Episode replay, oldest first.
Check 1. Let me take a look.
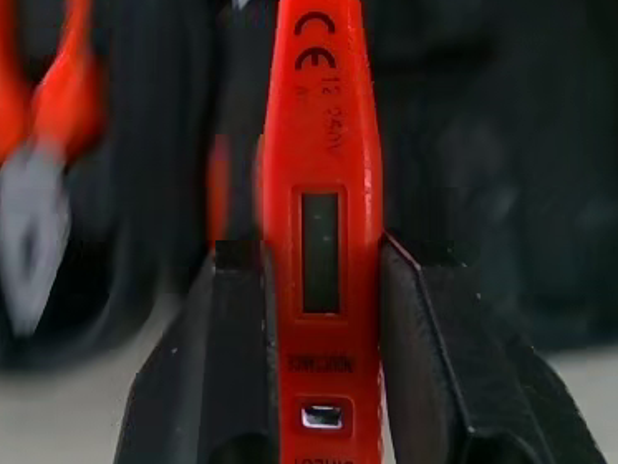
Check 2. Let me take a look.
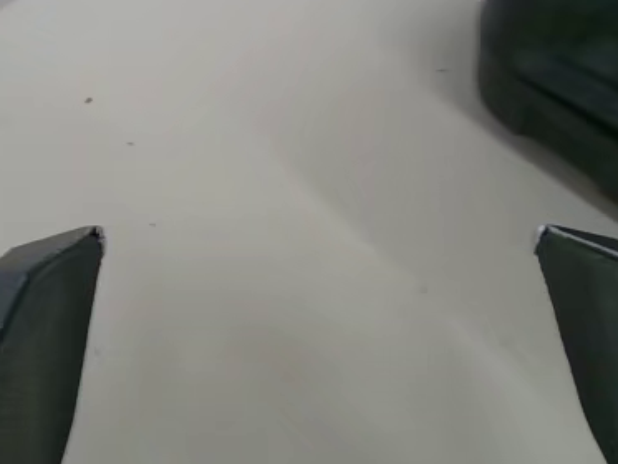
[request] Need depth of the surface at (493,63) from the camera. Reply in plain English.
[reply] The depth at the surface at (493,63) is 20.1cm.
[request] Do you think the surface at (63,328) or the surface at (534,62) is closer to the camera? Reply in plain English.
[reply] Of the surface at (63,328) and the surface at (534,62), nearest the camera position is the surface at (63,328).
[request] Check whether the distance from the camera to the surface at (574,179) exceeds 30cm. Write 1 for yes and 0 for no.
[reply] 0
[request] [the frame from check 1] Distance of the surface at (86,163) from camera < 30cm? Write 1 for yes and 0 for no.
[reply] 1
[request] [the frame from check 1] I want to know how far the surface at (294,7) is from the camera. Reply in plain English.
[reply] The distance between the lens and the surface at (294,7) is 9.1cm.
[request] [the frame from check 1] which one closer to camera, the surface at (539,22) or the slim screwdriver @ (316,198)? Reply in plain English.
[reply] Looking at the surface at (539,22) and the slim screwdriver @ (316,198), the camera sits closer to the slim screwdriver @ (316,198).
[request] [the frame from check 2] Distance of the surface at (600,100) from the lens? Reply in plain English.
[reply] The surface at (600,100) has a depth from the camera of 18.4cm.
